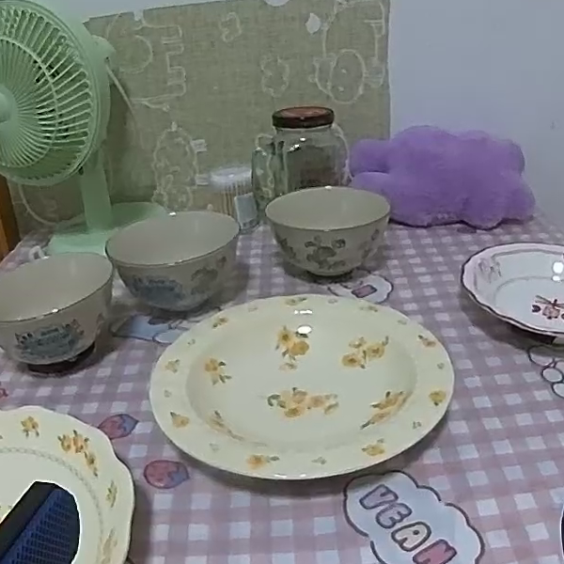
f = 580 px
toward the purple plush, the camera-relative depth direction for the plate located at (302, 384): farther
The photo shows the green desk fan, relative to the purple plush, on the left.
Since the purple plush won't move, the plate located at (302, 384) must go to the right in the image to meet it.
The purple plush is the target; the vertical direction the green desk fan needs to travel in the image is down.
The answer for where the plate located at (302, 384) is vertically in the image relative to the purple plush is down.
